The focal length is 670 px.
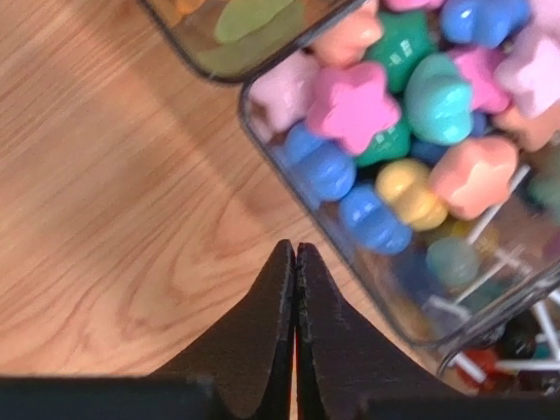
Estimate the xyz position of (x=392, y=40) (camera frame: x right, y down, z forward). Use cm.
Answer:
(2.9, -4.4, 16.8)

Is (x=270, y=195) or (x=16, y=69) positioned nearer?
(x=16, y=69)

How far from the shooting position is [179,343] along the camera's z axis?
216mm

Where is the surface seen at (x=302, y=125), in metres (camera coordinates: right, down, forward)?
(0.006, -0.022, 0.175)

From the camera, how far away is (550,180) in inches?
7.02

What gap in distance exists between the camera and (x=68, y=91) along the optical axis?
0.185 m

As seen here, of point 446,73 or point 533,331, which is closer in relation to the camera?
point 446,73

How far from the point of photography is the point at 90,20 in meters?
0.179

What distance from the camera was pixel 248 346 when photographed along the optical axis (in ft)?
0.297

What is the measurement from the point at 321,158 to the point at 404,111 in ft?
0.084

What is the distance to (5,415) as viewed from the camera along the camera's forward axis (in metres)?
0.033

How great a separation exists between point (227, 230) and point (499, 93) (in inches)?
3.48

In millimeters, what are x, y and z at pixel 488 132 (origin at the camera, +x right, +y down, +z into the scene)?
(58, -21, 181)

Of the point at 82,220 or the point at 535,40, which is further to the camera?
the point at 82,220

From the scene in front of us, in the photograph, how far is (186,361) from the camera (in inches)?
3.43

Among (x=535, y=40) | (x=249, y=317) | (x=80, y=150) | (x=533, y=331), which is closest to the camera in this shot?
(x=249, y=317)

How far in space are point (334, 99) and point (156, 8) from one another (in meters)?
0.048

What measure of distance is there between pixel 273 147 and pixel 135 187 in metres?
0.046

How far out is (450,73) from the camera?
0.548 feet

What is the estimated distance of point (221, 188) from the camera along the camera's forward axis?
0.656ft

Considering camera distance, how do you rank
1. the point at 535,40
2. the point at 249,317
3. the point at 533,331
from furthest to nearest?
the point at 533,331
the point at 535,40
the point at 249,317

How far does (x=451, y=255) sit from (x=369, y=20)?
0.218ft
